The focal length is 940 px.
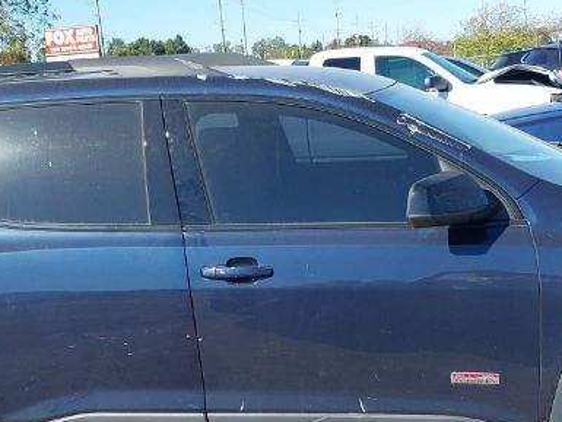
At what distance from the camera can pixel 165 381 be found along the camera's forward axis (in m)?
3.47

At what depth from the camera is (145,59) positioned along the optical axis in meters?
4.05

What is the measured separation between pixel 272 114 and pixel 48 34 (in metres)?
23.9

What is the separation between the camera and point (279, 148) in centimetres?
353

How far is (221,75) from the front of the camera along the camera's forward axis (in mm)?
3697

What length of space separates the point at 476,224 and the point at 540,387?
0.62 metres

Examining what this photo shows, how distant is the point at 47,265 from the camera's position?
3494mm

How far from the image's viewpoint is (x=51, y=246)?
3515mm

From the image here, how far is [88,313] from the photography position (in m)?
3.46

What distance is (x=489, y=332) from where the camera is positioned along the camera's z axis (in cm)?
326

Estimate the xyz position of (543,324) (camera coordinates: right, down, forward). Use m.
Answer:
(0.91, 0.39, 3.23)

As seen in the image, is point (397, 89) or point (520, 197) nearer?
point (520, 197)

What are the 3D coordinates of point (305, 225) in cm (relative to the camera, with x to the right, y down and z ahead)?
(9, 5, 341)

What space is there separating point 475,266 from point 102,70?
1702 mm

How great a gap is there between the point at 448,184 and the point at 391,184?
260 mm

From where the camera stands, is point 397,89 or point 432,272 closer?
point 432,272

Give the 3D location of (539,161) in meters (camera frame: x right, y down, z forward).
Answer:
(1.02, -0.20, 3.71)

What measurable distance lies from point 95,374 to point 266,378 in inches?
25.1

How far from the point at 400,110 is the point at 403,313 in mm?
795

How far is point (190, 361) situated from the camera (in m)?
3.44
